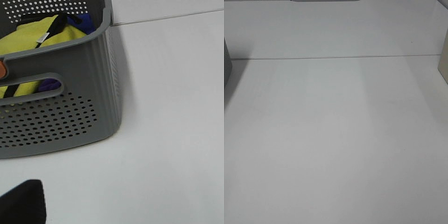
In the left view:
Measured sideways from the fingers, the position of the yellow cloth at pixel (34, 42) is 18.5 cm to the left.
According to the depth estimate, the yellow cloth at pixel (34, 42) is 45.7 cm from the camera.
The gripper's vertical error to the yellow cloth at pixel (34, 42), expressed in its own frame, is 3.3 cm up.
